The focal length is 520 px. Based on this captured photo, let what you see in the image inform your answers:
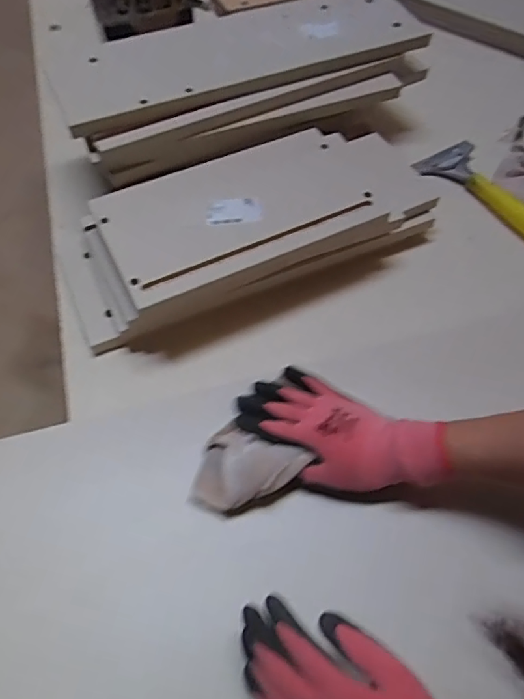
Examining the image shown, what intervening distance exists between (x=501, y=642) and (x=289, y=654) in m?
0.231

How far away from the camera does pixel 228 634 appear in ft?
1.561

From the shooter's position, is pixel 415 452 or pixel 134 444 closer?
pixel 415 452

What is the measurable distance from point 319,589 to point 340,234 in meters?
0.366

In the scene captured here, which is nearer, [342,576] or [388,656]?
[388,656]

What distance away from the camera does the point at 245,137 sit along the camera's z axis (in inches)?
25.45

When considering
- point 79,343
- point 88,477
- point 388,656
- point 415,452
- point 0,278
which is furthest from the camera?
point 0,278

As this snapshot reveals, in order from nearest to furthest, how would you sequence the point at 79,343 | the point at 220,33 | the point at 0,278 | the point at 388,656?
the point at 388,656, the point at 79,343, the point at 220,33, the point at 0,278

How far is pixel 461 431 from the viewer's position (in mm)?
441

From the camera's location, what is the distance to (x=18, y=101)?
1.618 metres

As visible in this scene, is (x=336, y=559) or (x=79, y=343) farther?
(x=79, y=343)

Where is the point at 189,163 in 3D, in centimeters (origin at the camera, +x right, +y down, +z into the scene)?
(-9.0, -23.0, 63.6)

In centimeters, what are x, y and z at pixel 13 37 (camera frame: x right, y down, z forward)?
(-84.7, -106.3, 175.0)

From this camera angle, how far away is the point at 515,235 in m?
0.691

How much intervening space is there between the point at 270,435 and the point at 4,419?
107.5cm

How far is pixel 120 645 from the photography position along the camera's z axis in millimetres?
446

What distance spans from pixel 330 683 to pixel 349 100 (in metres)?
0.634

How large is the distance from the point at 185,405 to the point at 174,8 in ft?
2.078

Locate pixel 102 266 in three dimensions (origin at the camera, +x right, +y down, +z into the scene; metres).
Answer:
(-0.187, -0.097, 0.607)

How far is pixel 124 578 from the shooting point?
0.477 meters

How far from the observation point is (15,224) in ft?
5.428

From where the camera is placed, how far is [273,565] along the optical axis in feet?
1.663

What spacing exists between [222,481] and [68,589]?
16.2 centimetres
